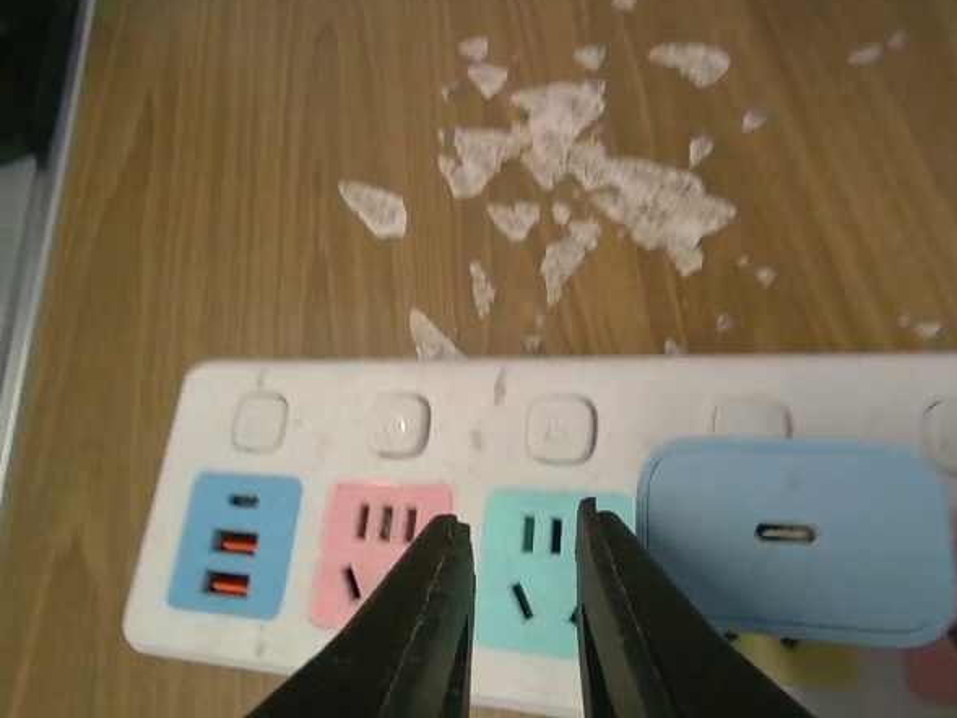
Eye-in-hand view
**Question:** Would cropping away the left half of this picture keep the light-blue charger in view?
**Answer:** yes

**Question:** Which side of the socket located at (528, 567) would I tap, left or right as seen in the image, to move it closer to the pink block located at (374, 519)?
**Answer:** right

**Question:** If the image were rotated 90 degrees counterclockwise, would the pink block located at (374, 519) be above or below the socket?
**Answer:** below

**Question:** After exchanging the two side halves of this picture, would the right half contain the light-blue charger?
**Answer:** no

